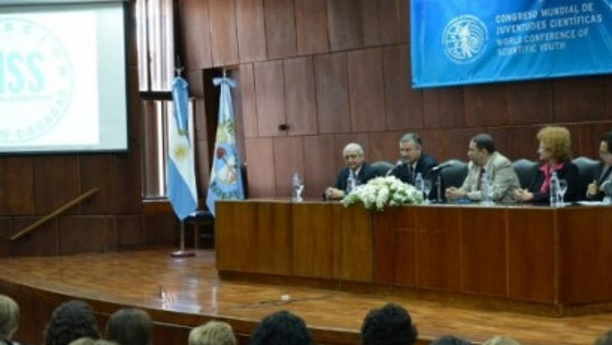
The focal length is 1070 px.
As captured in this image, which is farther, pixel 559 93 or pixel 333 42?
pixel 333 42

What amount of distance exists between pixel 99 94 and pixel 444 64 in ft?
13.0

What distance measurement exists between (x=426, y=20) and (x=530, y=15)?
1167 mm

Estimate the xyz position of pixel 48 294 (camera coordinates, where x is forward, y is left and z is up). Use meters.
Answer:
(8.08, 1.91, -0.91)

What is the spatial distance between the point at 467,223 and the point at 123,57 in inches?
235

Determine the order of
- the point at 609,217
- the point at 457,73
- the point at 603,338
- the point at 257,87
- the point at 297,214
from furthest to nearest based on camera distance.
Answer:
the point at 257,87 > the point at 457,73 > the point at 297,214 > the point at 609,217 > the point at 603,338

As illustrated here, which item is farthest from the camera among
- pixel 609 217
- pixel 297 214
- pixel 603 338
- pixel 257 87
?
pixel 257 87

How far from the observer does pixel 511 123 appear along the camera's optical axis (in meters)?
8.81

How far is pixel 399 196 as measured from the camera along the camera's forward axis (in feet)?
22.6

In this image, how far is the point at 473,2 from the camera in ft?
29.3

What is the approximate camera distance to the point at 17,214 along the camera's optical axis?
11.5 meters

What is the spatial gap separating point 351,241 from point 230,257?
136 centimetres

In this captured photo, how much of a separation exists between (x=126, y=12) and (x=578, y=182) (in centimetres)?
633

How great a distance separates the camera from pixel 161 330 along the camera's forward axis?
669 cm

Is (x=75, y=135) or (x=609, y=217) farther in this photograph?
(x=75, y=135)

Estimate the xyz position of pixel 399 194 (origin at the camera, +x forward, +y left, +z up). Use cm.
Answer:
(688, -60, -14)

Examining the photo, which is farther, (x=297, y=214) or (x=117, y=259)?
(x=117, y=259)

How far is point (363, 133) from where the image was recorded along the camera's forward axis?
33.3 feet

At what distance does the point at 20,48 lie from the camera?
11.3m

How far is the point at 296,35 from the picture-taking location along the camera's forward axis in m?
10.8

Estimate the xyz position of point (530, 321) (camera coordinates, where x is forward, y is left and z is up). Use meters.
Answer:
(5.78, -1.22, -0.81)

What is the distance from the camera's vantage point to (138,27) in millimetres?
11707

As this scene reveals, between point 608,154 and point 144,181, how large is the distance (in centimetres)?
678
